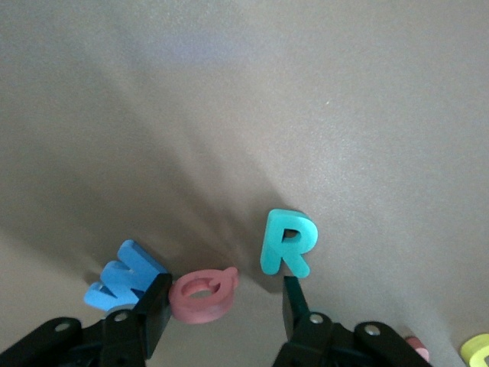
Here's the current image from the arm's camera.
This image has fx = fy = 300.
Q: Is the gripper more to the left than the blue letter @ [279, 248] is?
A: yes
